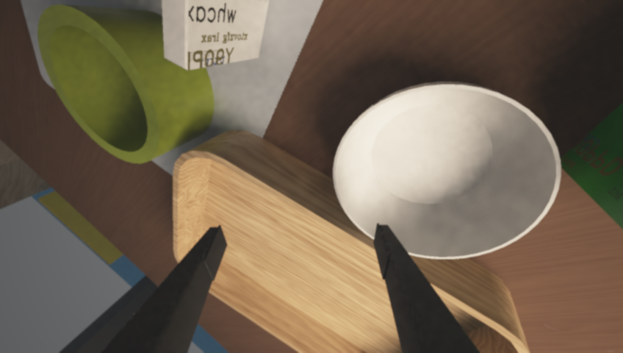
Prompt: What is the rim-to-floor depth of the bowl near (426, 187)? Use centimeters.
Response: 3 centimeters

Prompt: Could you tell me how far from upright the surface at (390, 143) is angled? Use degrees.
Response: 90°

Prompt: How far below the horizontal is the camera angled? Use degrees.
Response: 52°

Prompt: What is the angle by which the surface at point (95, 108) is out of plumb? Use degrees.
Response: 0°

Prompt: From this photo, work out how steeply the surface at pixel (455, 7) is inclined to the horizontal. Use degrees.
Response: 0°

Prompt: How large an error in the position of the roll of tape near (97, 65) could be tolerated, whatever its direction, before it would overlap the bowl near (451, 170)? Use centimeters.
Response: 11 centimeters

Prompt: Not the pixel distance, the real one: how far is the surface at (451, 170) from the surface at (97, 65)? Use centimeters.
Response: 25 centimeters

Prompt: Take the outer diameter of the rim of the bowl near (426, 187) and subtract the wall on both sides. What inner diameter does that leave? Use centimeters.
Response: 9 centimeters

